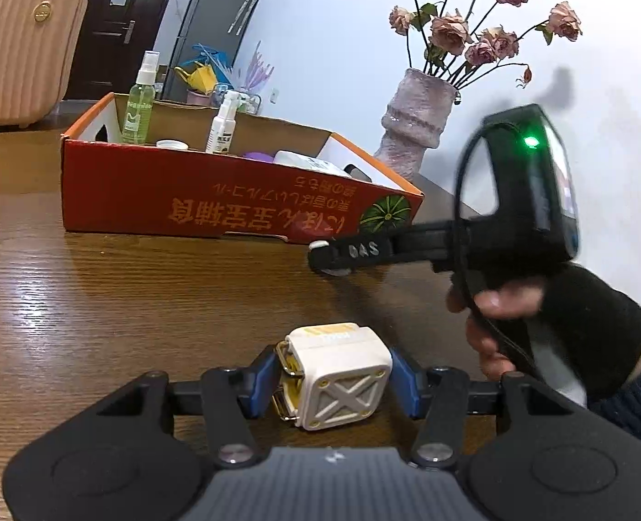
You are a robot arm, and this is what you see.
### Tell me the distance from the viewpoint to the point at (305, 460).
5.7 centimetres, roughly.

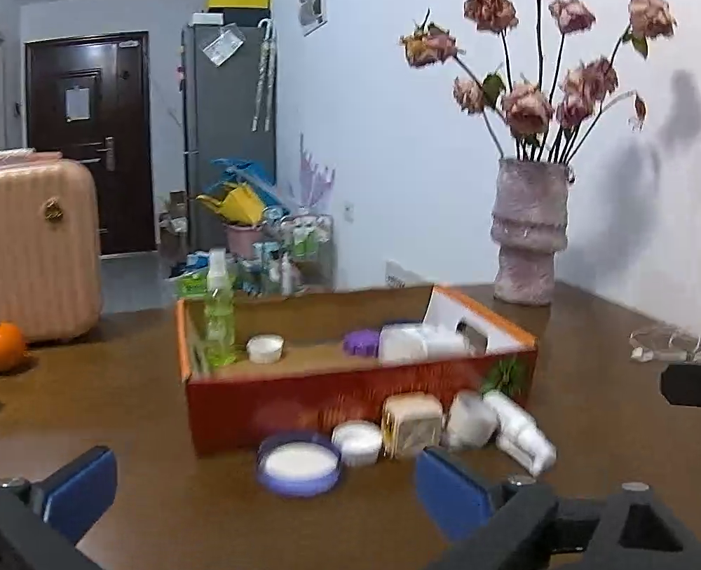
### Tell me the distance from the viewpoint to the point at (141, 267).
404.8 centimetres, roughly.

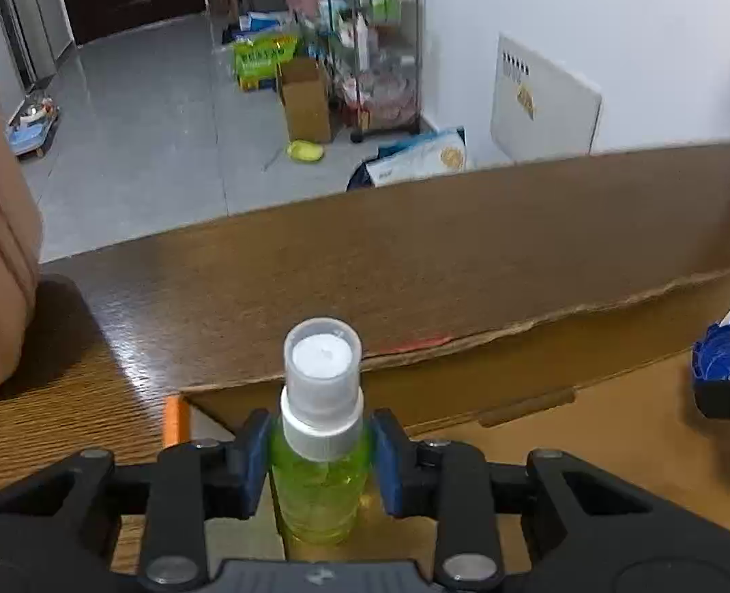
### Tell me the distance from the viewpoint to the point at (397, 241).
34.5 centimetres, roughly.

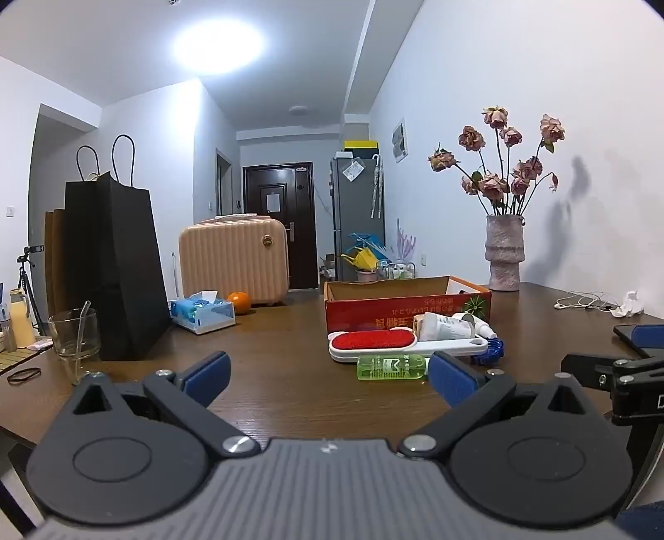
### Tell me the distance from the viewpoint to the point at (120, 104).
250.9 centimetres, roughly.

